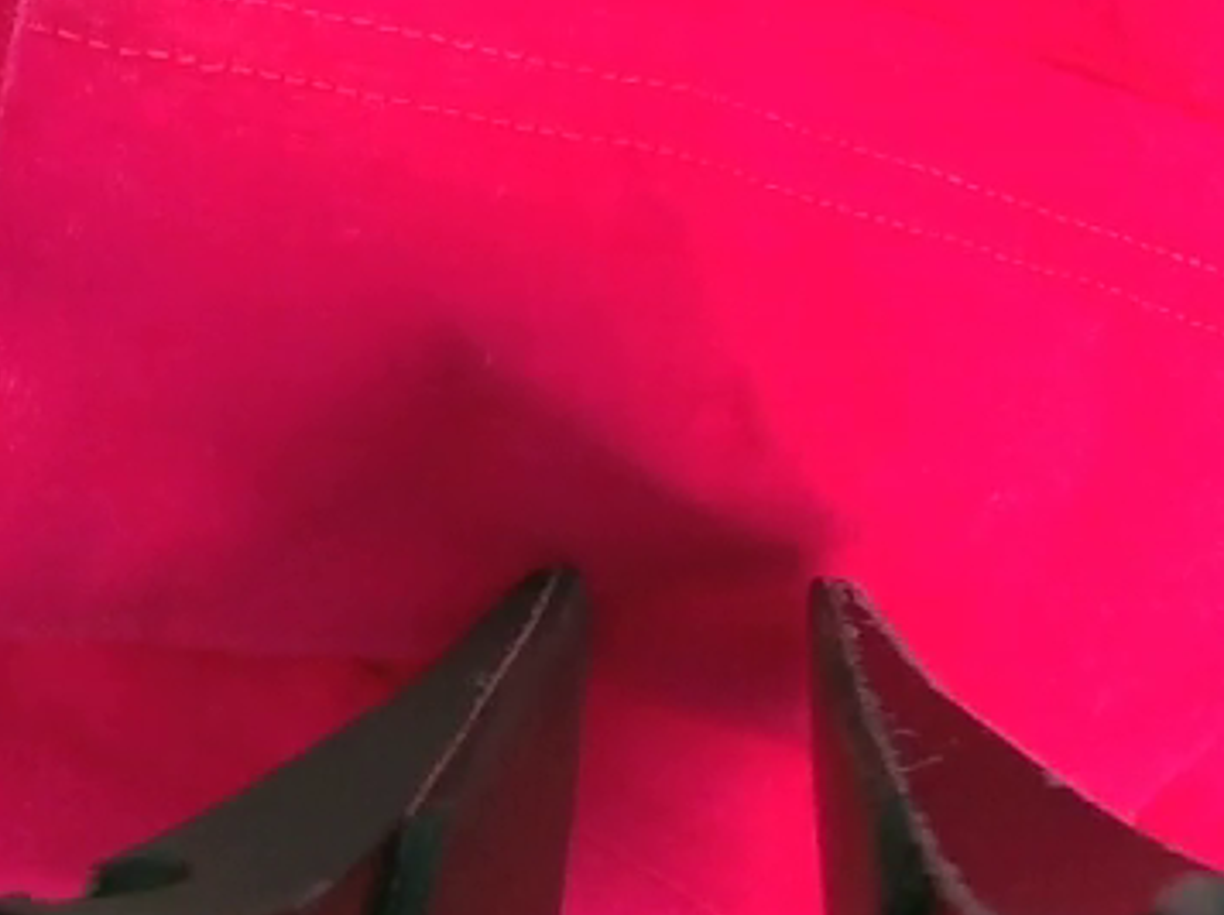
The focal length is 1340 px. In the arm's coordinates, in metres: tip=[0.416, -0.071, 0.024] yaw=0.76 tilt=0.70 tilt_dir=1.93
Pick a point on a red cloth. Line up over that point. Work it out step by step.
Red cloth: pixel (718, 83)
Spot straight below the gripper: (677, 588)
Error right in the picture: about 0.004 m
Error up in the picture: about 0.057 m
Picture right, in the arm's axes = (cos(yaw), sin(yaw)) = (cos(0.76), sin(0.76)) = (0.725, 0.689)
Picture up, in the arm's axes = (-sin(yaw), cos(yaw)) = (-0.689, 0.725)
Move = error right * picture right + error up * picture up = 0.004 * (0.725, 0.689) + 0.057 * (-0.689, 0.725) = (-0.036, 0.044) m
Target = tip + move = (0.416, -0.071) + (-0.036, 0.044) = (0.380, -0.027) m
Length of the move = sqrt((-0.036)^2 + 0.044^2) = 0.057 m
Already lined up (within 0.02 m)? 0.057 >= 0.02, so no
